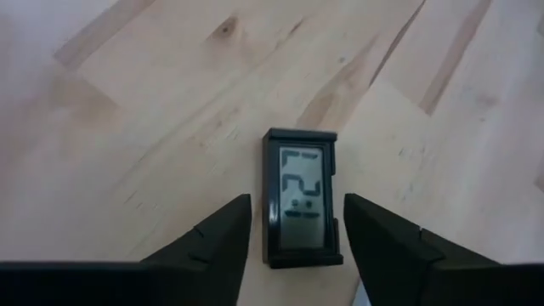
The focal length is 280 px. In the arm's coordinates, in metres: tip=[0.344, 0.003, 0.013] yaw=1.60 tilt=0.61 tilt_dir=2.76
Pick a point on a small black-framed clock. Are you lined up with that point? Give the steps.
Small black-framed clock: pixel (303, 197)
Spot straight below the gripper: (285, 204)
Offset right in the image ≈ 0.009 m
Offset up in the image ≈ 0.003 m
Image right, in the arm's axes = (cos(yaw), sin(yaw)) = (cos(1.60), sin(1.60)) = (-0.029, 1.000)
Image up, in the arm's axes = (-sin(yaw), cos(yaw)) = (-1.000, -0.029)
Move = offset right · image right + offset up · image up = 0.009 · (-0.029, 1.000) + 0.003 · (-1.000, -0.029) = (-0.003, 0.009) m
Target = tip + move = (0.344, 0.003) + (-0.003, 0.009) = (0.341, 0.012) m
Distance to move = √((-0.003)² + 0.009²) = 0.009 m
Lined up (within 0.02 m)? 0.009 < 0.02, so yes
